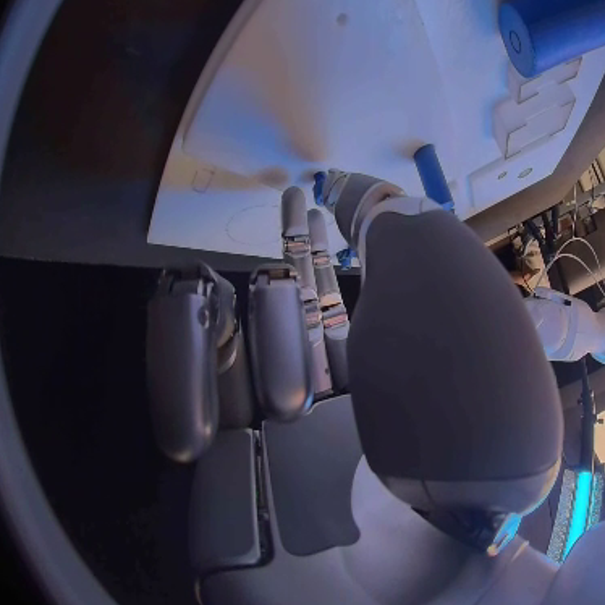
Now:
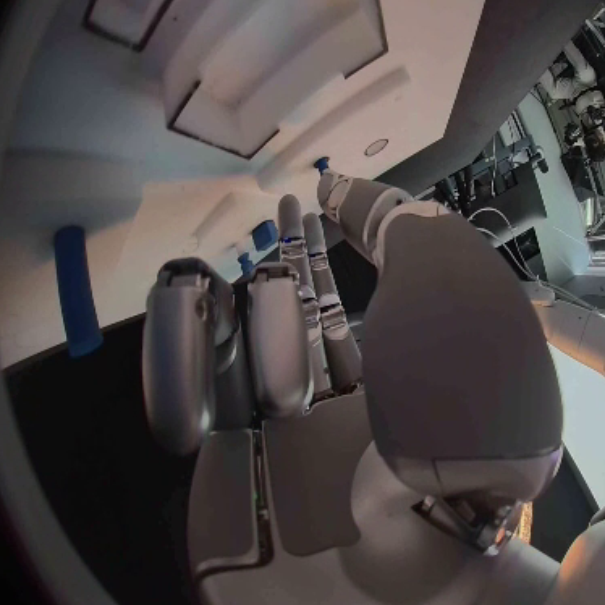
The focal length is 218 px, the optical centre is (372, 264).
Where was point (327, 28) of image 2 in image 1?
[552, 119]
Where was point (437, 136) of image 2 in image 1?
[549, 173]
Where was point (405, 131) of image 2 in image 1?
[538, 167]
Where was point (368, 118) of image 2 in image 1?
[531, 155]
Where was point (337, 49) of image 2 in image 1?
[550, 126]
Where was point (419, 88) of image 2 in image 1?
[554, 141]
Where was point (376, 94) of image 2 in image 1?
[540, 143]
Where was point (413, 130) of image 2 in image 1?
[541, 166]
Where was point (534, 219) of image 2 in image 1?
out of view
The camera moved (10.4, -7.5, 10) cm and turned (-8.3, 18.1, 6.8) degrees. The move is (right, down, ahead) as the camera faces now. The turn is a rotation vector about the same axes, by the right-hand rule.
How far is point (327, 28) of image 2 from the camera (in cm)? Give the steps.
Same point in image 1: (552, 119)
Lens distortion: too large to triangulate
Depth ≈ 4.9 cm
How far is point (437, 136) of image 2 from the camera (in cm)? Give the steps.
Same point in image 1: (549, 173)
Lens distortion: too large to triangulate
Depth ≈ 24.5 cm
